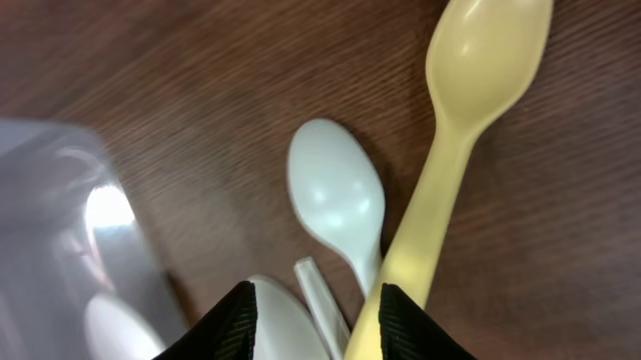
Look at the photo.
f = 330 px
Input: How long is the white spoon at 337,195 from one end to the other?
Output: Roughly 2.1 inches
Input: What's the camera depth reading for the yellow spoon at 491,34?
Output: Roughly 4.2 inches
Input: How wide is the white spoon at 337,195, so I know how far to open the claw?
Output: Roughly 1.3 inches
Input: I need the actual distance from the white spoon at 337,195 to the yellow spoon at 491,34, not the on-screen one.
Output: Roughly 3.0 inches
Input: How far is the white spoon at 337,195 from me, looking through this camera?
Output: Roughly 4.7 inches
